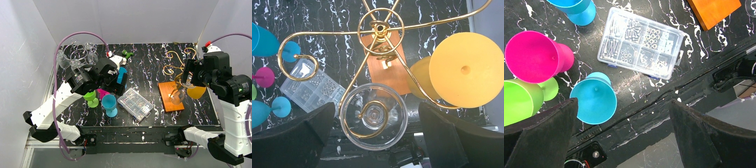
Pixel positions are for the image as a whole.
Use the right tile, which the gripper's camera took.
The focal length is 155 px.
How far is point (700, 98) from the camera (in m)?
0.486
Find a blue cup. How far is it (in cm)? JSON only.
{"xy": [594, 98], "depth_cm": 34.2}
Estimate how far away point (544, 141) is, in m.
0.089
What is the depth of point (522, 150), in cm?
7.0
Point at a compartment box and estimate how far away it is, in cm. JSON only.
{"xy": [640, 42], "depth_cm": 39.6}
